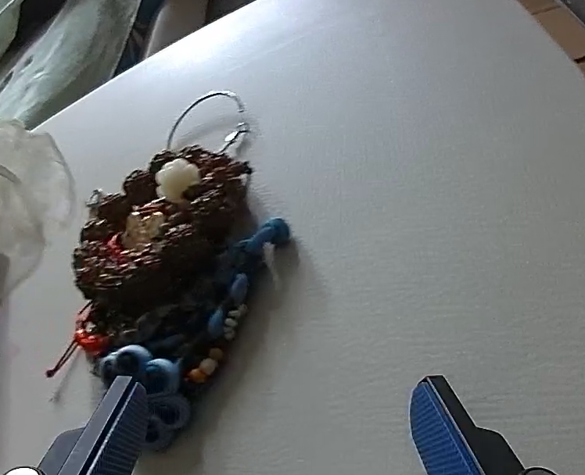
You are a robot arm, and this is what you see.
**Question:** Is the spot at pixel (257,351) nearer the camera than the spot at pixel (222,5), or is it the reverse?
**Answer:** spot at pixel (257,351)

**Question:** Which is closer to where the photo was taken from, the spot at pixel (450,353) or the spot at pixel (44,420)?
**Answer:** spot at pixel (450,353)

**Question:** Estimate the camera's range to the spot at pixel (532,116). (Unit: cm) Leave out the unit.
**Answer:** 16.1

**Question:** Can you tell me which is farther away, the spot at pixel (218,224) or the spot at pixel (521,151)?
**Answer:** spot at pixel (218,224)

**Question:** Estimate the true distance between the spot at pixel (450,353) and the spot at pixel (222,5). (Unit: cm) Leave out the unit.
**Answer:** 158.5

